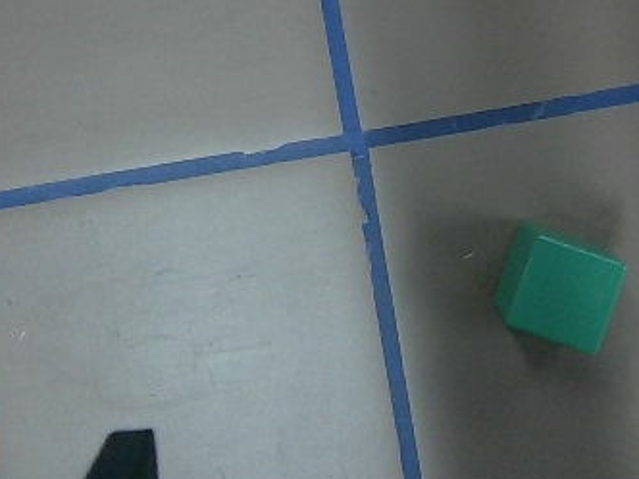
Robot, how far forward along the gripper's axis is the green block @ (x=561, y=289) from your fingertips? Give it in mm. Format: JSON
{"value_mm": 283}
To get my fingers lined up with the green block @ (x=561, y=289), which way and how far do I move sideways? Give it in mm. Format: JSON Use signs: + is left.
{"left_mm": -89}
